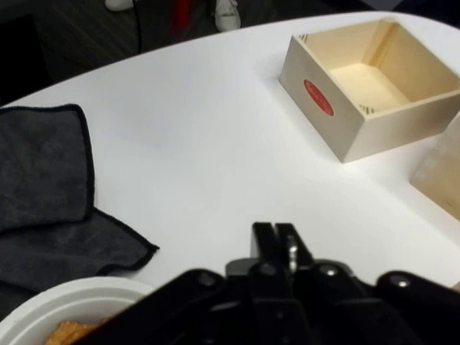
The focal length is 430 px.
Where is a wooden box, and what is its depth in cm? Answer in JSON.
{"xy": [379, 95], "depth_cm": 49.4}
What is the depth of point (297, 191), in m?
0.412
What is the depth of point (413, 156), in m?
0.445
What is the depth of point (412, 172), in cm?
43.3
